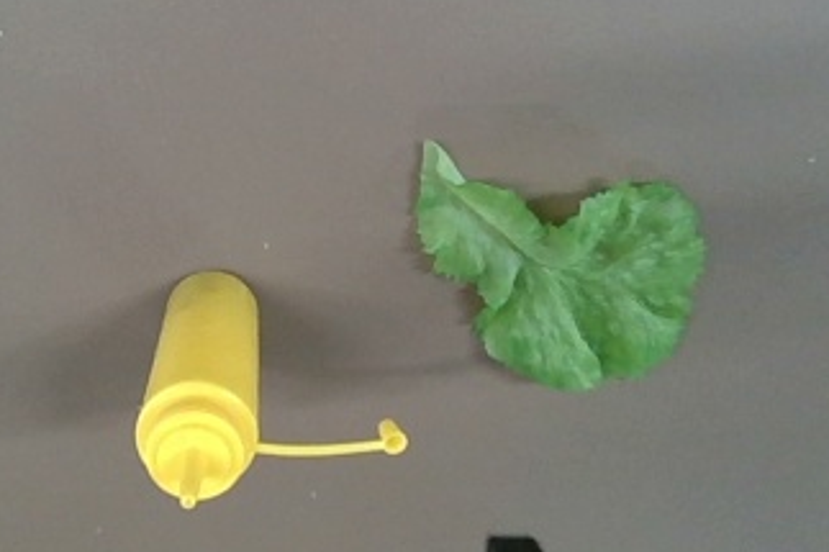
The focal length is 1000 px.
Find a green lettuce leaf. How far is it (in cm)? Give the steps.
Pixel: (583, 296)
Opposite edges: (426, 253), (692, 299)
Span in the image = sqrt((692 - 426)^2 + (299 - 253)^2) = 270 px
True span ≈ 14.4 cm
Depth = focal length * true span / span in the image = 1000 * 14.4 / 270 = 53.3 cm
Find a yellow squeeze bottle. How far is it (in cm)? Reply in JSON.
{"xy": [201, 409], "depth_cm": 37.6}
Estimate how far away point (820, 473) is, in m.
0.551
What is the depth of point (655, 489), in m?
0.552
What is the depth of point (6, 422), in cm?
53.3
